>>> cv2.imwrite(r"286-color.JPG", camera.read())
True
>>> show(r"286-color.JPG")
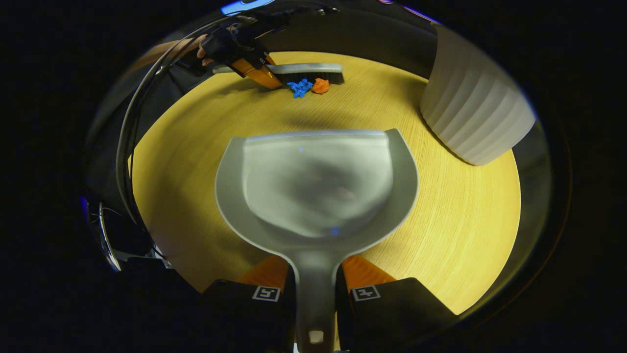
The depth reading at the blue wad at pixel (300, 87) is 0.245 meters.
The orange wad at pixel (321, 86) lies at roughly 0.242 meters from the camera.
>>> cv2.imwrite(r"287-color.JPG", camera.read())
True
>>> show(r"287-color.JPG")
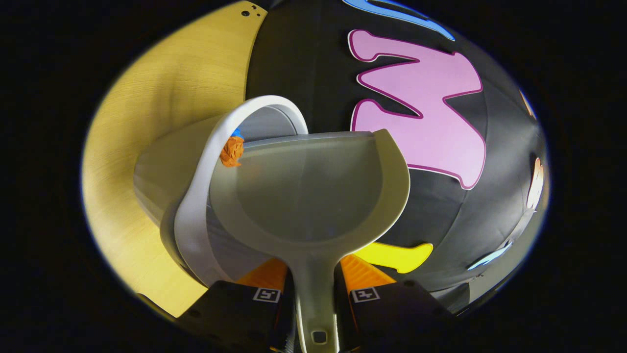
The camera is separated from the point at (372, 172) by 0.169 meters.
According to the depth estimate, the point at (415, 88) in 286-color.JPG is 0.255 meters from the camera.
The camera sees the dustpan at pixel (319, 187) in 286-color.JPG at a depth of 0.169 meters.
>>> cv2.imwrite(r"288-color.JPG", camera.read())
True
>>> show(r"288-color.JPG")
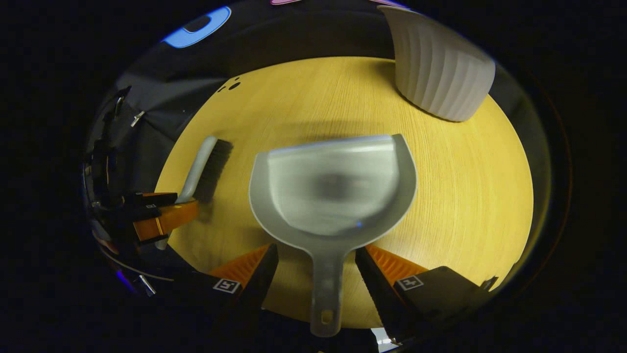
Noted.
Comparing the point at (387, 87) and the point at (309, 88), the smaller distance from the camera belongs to the point at (387, 87).
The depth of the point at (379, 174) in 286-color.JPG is 0.166 meters.
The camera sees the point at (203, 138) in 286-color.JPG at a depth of 0.233 meters.
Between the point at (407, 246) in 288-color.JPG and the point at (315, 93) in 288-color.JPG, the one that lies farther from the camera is the point at (315, 93) in 288-color.JPG.
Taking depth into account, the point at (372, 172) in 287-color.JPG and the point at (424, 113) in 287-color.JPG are 0.244 meters apart.
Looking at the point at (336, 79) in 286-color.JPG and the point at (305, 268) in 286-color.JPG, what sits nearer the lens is the point at (305, 268) in 286-color.JPG.
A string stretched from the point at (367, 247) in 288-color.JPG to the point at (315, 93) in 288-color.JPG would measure 0.299 meters.
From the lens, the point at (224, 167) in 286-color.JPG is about 0.154 meters away.
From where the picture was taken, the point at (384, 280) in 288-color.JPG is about 0.077 meters away.
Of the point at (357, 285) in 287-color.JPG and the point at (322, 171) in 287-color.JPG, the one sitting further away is the point at (322, 171) in 287-color.JPG.
